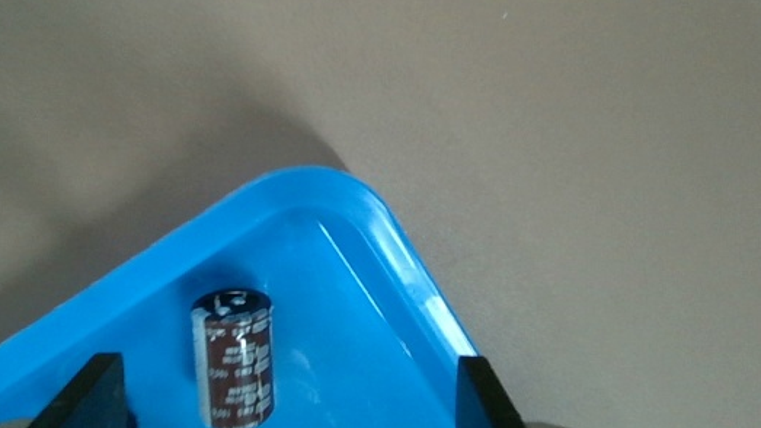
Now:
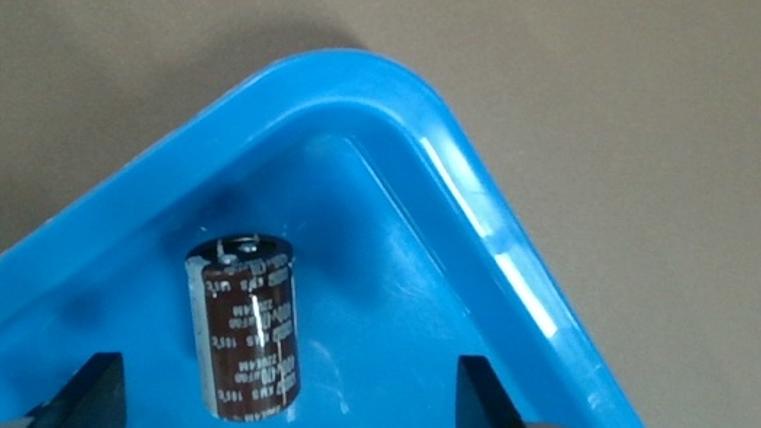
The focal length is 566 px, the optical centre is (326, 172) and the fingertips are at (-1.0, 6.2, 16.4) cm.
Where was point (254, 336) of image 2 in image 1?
[240, 369]
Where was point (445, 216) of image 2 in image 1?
[387, 284]
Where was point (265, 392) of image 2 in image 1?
[247, 410]
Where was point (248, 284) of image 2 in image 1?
[237, 332]
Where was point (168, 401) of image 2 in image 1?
[171, 415]
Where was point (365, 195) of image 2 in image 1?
[330, 263]
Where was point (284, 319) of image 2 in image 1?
[263, 356]
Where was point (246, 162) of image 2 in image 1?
[240, 241]
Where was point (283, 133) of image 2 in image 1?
[268, 222]
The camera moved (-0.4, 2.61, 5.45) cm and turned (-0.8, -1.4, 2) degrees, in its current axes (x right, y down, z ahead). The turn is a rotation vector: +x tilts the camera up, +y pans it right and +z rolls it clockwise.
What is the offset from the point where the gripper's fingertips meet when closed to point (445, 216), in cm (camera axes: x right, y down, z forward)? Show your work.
Same point in image 1: (387, 284)
Lens distortion: small
Without the rotation = (387, 284) rotated by (0.8, 1.4, -2) degrees = (405, 274)
Shift in y = 274 - 216 = 58 px
Pixels from centre = 274 - 172 = 102 px
Depth = (focal length * move down - pixels from centre * move ahead) / shift = (566 * 2.61 - 102 * 5.45) / 58 = (1477.26 - 555.9) / 58 = 921.36 / 58 = 15.9 cm
Right of the camera = (x - centre x) * depth / focal length = (445 - 326) * 15.9 / 566 = 3.3 cm
Down from the camera = (y - centre y) * depth / focal length = (216 - 172) * 15.9 / 566 = 1.2 cm
From the fingertips = (right, down, depth) - fingertips = (3.3, 1.2, 15.9) - (-1.0, 6.2, 16.4) = (4.3, -5.0, -0.5) cm
Between the fingers? no
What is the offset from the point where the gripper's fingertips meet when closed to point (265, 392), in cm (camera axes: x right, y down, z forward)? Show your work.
Same point in image 1: (247, 410)
Lens distortion: small, but there's too little parallax to triangulate reliably
Estimated depth: about 15.6 cm
Right of the camera = (x - centre x) * depth / focal length = (265 - 326) * 15.6 / 566 = -1.7 cm
Down from the camera = (y - centre y) * depth / focal length = (392 - 172) * 15.6 / 566 = 6.1 cm
From the fingertips = (right, down, depth) - fingertips = (-1.7, 6.1, 15.6) - (-1.0, 6.2, 16.4) = (-0.7, -0.1, -0.8) cm
Between the fingers? yes
